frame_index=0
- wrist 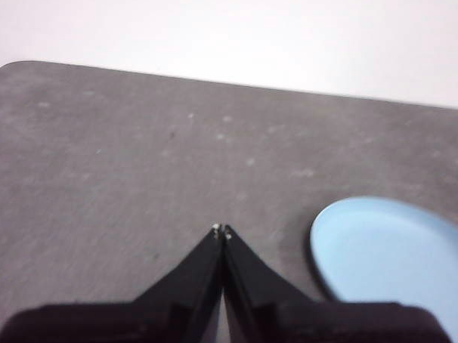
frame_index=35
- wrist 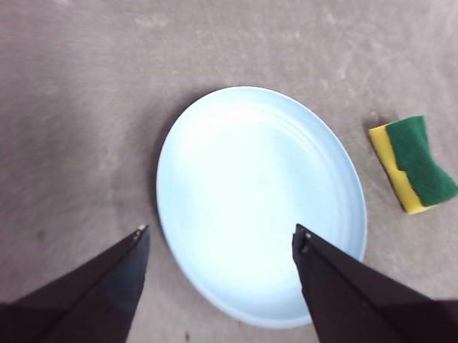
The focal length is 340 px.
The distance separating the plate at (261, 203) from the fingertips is 0.18 m.
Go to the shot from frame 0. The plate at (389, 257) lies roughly 0.31 m from the fingertips.
